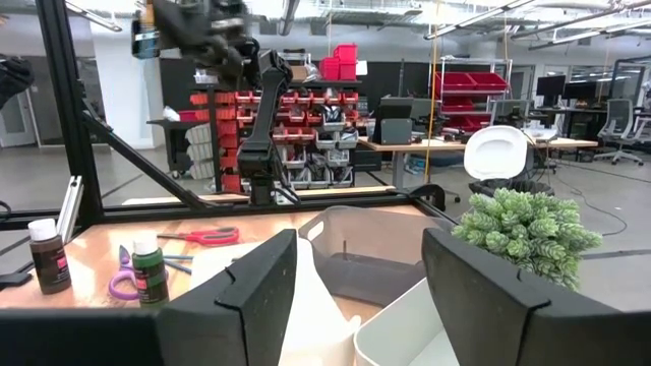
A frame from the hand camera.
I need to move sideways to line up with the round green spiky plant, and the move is 21.3 cm to the right.
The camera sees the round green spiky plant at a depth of 37.0 cm.
